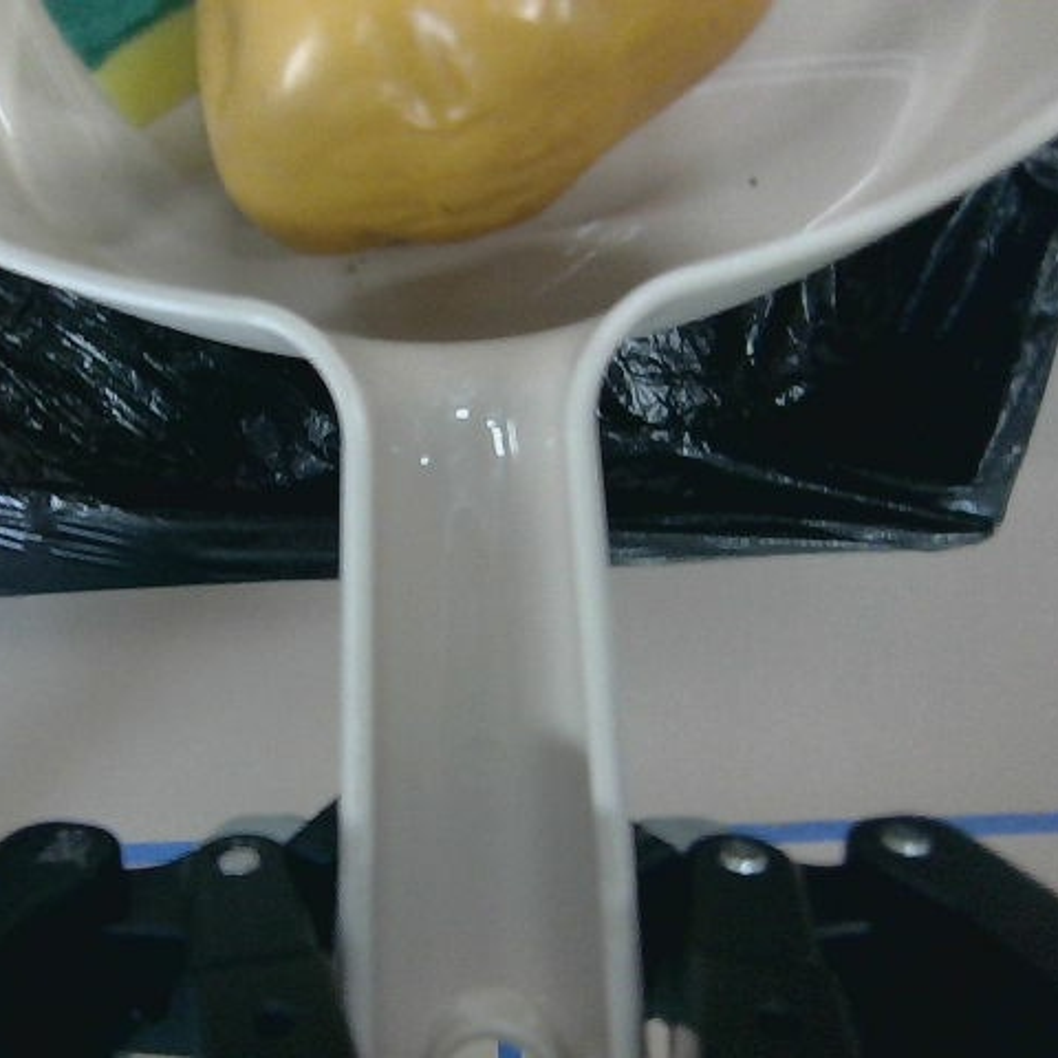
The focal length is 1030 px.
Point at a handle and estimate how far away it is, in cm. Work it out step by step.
Location: (486, 832)
Opposite edges: (345, 703), (610, 692)
Size in pixels = sqrt((610 - 345)^2 + (703 - 692)^2) = 265 px
Physical size: about 3.3 cm
Distance = focal length * physical size / size in pixels = 1030 * 3.3 / 265 = 12.8 cm
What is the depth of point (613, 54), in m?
0.157
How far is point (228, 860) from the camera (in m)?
0.107
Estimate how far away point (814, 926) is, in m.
0.097
